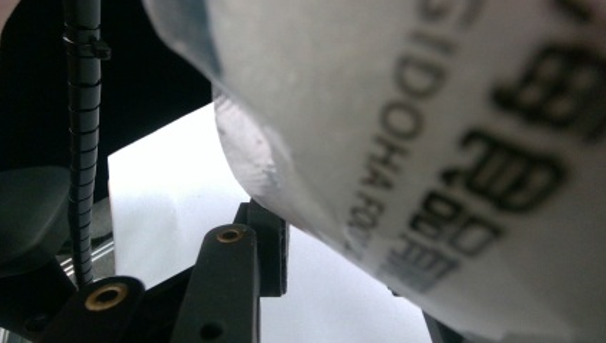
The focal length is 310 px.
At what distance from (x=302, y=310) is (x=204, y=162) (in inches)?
7.37

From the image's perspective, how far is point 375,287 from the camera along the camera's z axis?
201 millimetres

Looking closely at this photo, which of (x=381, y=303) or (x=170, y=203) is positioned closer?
(x=381, y=303)

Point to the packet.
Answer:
(443, 142)

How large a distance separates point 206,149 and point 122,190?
98 mm

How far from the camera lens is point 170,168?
1.095 ft

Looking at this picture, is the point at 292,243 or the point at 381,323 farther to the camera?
the point at 292,243

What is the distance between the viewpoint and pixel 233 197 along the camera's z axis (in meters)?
0.283

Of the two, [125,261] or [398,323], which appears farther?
[125,261]

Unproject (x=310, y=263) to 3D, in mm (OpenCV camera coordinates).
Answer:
(6, 66, 223)

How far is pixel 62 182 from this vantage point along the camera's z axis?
0.232 metres

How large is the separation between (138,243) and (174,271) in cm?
5.6

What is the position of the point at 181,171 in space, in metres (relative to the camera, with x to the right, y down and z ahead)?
(-0.126, 0.000, 0.325)

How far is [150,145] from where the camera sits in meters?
0.370

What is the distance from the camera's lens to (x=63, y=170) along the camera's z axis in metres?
0.242

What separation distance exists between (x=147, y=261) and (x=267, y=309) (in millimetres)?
121

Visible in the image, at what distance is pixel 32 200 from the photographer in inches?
8.65

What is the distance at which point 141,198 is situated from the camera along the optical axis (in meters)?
0.316
